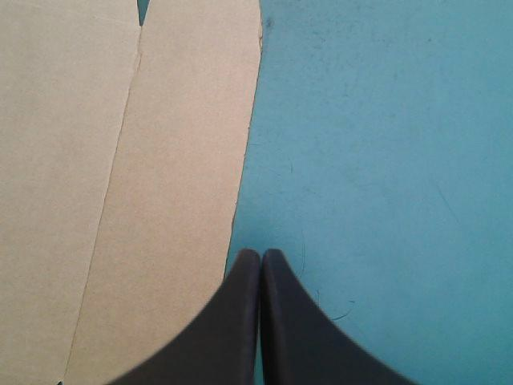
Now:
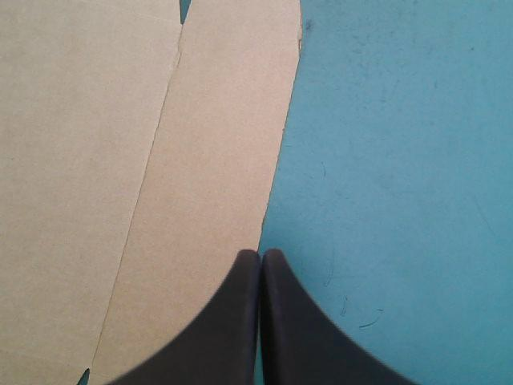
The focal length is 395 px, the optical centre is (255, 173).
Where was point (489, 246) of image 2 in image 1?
[454, 232]
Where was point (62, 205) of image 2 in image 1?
[24, 217]
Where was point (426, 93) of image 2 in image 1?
[386, 86]
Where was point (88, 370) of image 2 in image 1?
[61, 383]
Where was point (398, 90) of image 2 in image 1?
[360, 84]
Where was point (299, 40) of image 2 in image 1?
[260, 38]
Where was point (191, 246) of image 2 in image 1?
[160, 250]
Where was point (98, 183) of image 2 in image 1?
[61, 192]
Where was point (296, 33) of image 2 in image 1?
[257, 31]
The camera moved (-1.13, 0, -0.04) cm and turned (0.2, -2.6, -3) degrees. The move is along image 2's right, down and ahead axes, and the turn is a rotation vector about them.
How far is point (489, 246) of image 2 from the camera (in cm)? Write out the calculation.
Same point in image 1: (454, 232)
Lens distortion: small
Without the rotation = (454, 232) rotated by (-0.2, 2.6, 3) degrees = (474, 246)
Parallax in x = 474 - 489 = -15 px
Pixels from centre = 474 - 255 = 219 px
Depth = (focal length × move right - pixels from centre × move ahead) / parallax = (395 × (-1.13) - 219 × (-0.04)) / (-15) = (-446.35 - (-8.76)) / (-15) = -437.59 / (-15) = 29.2 cm
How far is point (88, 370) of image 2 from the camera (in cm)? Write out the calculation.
Same point in image 1: (61, 383)
Lens distortion: small
Without the rotation = (61, 383) rotated by (-0.2, 2.6, 3) degrees = (72, 370)
Parallax in x = 72 - 88 = -16 px
Pixels from centre = 72 - 255 = -183 px
Depth = (focal length × move right - pixels from centre × move ahead) / parallax = (395 × (-1.13) - (-183) × (-0.04)) / (-16) = (-446.35 - 7.32) / (-16) = -453.67 / (-16) = 28.4 cm
